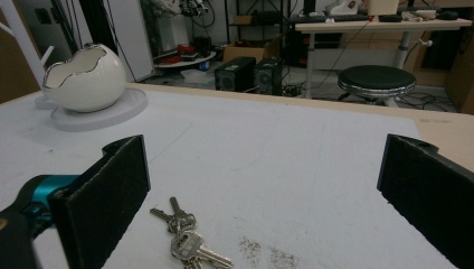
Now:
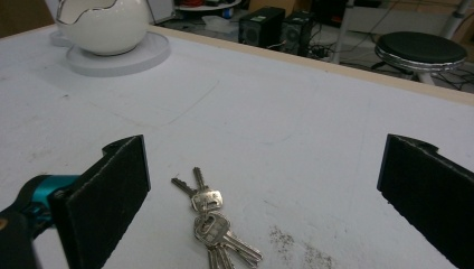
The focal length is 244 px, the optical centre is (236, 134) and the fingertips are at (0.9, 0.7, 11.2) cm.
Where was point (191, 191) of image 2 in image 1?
[168, 217]
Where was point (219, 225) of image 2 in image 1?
[193, 241]
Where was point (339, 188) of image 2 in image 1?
[299, 198]
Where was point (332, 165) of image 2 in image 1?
[293, 180]
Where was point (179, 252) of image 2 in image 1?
out of view
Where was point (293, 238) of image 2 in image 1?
[260, 244]
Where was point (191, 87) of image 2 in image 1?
[167, 131]
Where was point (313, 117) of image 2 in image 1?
[276, 142]
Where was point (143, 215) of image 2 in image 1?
[125, 244]
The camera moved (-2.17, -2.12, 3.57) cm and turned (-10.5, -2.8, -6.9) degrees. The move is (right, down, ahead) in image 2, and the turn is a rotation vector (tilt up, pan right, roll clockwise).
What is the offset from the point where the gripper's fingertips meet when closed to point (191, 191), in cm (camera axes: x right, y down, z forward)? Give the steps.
In image 1: (168, 217)
Lens distortion: small
Corrected for the turn = (168, 217) rotated by (10.5, 2.8, 6.9) degrees = (177, 161)
Shift in y = 161 - 191 = -30 px
Pixels from centre = 161 - 134 = 27 px
Depth = (focal length × move down - pixels from centre × move ahead) / shift = (244 × (-2.12) - 27 × 3.57) / (-30) = (-517.28 - 96.39) / (-30) = -613.67 / (-30) = 20.5 cm
Right of the camera = (x - centre x) × depth / focal length = (191 - 236) × 20.5 / 244 = -3.8 cm
Down from the camera = (y - centre y) × depth / focal length = (191 - 134) × 20.5 / 244 = 4.8 cm
Offset = (right, down, depth) - fingertips = (-3.8, 4.8, 20.5) - (0.9, 0.7, 11.2) = (-4.7, 4.1, 9.3) cm
Between the fingers? no
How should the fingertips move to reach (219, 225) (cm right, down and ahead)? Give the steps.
In image 1: (193, 241)
Lens distortion: small
Corrected for the turn = (193, 241) rotated by (10.5, 2.8, 6.9) degrees = (198, 186)
Shift in y = 186 - 225 = -39 px
Pixels from centre = 186 - 134 = 52 px
Depth = (focal length × move down - pixels from centre × move ahead) / shift = (244 × (-2.12) - 52 × 3.57) / (-39) = (-517.28 - 185.64) / (-39) = -702.92 / (-39) = 18.0 cm
Right of the camera = (x - centre x) × depth / focal length = (219 - 236) × 18.0 / 244 = -1.3 cm
Down from the camera = (y - centre y) × depth / focal length = (225 - 134) × 18.0 / 244 = 6.7 cm
Offset = (right, down, depth) - fingertips = (-1.3, 6.7, 18.0) - (0.9, 0.7, 11.2) = (-2.2, 6.0, 6.8) cm
Between the fingers? no
